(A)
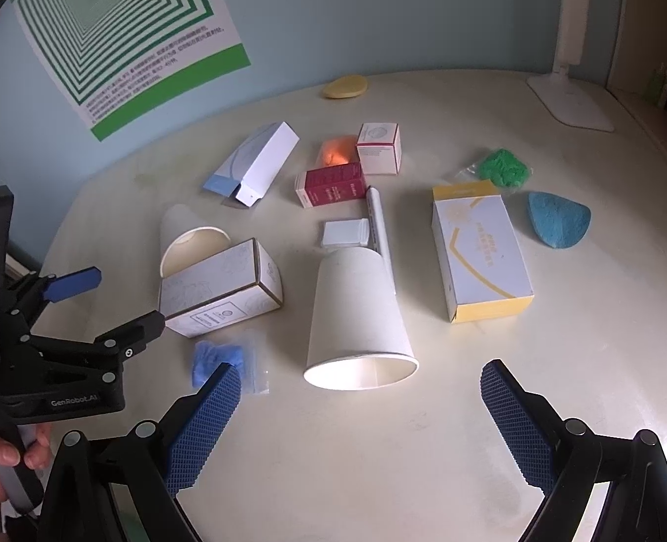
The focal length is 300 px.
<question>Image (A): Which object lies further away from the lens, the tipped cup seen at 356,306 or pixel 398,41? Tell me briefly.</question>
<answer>Pixel 398,41 is further away.</answer>
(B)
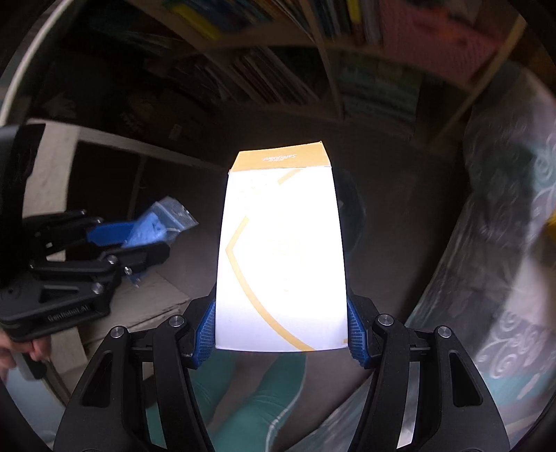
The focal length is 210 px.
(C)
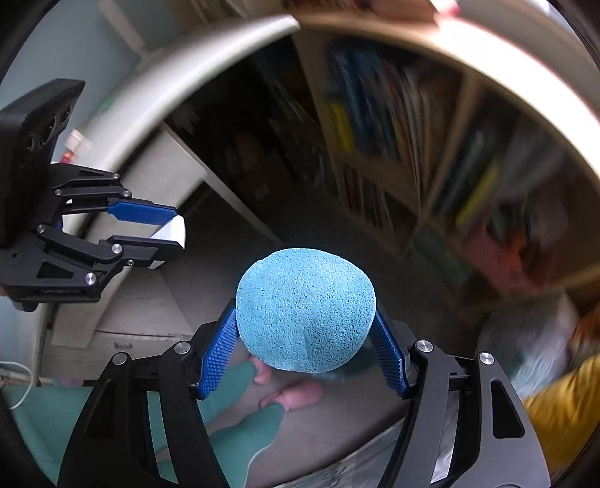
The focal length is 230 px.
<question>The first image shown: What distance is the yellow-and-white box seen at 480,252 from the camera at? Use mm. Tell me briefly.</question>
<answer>The camera is 202 millimeters from the yellow-and-white box seen at 480,252.</answer>
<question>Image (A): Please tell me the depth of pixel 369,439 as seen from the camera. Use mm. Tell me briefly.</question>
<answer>Roughly 192 millimeters from the viewpoint.</answer>
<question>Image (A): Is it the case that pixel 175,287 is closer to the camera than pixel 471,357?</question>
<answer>no</answer>
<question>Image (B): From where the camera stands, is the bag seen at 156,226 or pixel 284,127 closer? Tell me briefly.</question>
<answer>Should be the bag seen at 156,226.</answer>
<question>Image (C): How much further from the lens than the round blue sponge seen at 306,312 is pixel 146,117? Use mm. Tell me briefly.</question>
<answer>Just about 89 millimeters.</answer>
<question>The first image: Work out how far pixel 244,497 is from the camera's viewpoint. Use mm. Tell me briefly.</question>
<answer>About 189 millimeters.</answer>
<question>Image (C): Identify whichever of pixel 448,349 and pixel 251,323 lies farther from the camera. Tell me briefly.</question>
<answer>Pixel 448,349 is the more distant one.</answer>
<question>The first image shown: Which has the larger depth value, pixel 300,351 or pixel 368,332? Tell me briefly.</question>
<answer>Pixel 300,351 is further away.</answer>
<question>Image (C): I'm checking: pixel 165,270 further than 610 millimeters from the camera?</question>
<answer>yes</answer>
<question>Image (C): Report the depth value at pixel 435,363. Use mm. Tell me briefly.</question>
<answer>62 millimeters or so.</answer>
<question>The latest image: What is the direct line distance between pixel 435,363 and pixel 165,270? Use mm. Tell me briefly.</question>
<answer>About 1232 millimeters.</answer>
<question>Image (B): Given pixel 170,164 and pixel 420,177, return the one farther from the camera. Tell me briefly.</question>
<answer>Looks like pixel 170,164.</answer>
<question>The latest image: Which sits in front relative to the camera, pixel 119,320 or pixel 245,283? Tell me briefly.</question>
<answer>Pixel 245,283 is in front.</answer>
